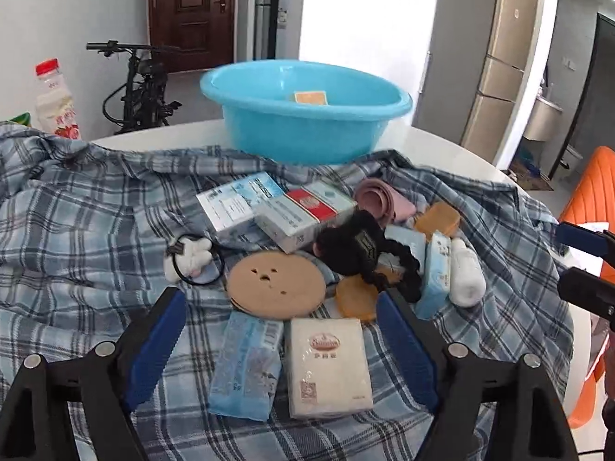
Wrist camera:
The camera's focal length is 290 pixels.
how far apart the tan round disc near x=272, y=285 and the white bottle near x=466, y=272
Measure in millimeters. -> ~176 mm
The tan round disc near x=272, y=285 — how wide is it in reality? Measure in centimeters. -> ~8.0 cm
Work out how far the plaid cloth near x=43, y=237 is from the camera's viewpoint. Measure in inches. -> ~8.1 in
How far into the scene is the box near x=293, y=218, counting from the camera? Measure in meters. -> ~0.255 m
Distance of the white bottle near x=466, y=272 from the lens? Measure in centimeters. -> ~21.7 cm
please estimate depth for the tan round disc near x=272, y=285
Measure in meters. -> ~0.224 m
